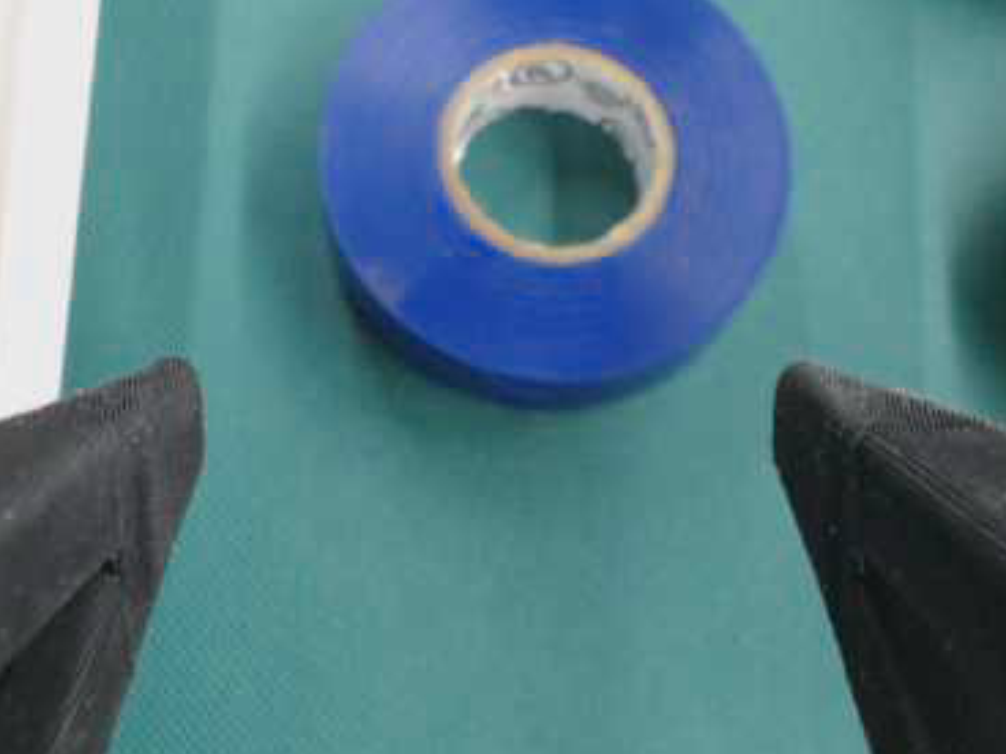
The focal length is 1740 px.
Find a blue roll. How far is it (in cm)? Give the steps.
Location: (550, 331)
Edges: (321, 174), (788, 174)
Size in pixels = 788 - 321 = 467 px
Actual size ≈ 7.3 cm
Distance = focal length · actual size / size in pixels = 1740 · 7.3 / 467 = 27.2 cm
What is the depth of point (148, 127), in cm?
28.4
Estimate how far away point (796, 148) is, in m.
0.29
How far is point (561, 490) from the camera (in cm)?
27.1
